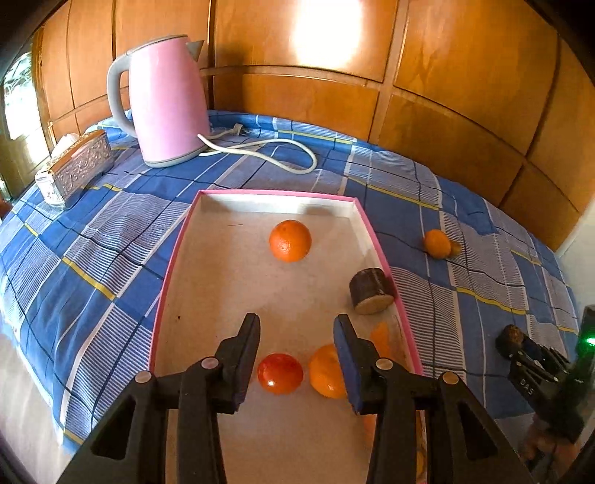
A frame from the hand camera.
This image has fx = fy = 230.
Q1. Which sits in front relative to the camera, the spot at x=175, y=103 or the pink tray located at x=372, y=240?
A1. the pink tray located at x=372, y=240

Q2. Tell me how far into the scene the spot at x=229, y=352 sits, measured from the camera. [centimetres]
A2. 8 centimetres

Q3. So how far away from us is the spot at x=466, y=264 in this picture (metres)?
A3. 0.26 metres

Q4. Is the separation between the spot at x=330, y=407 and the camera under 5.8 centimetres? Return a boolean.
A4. false

